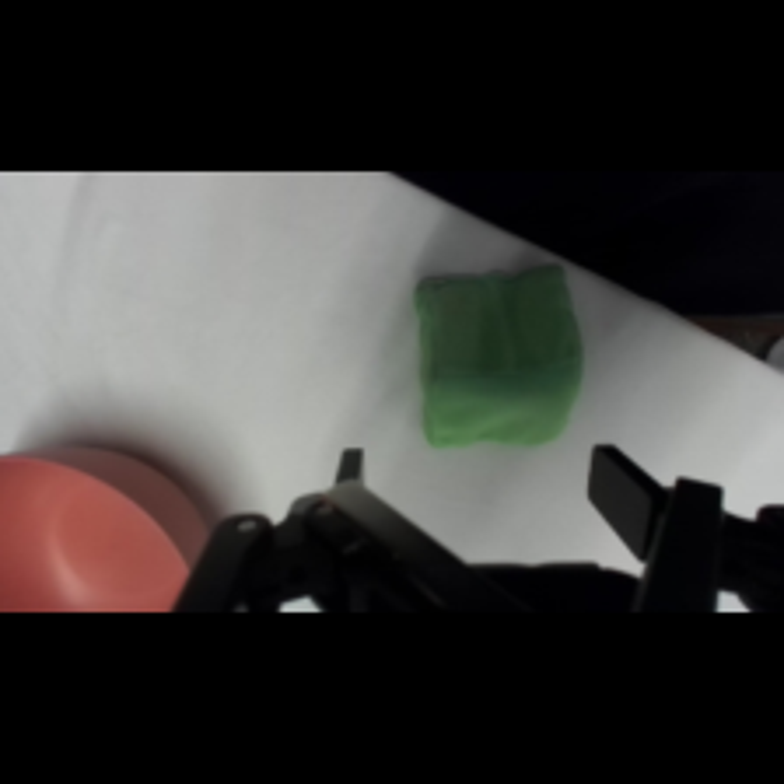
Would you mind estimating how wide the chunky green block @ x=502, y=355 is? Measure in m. 0.075 meters
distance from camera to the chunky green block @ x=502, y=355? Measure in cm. 20.5 centimeters
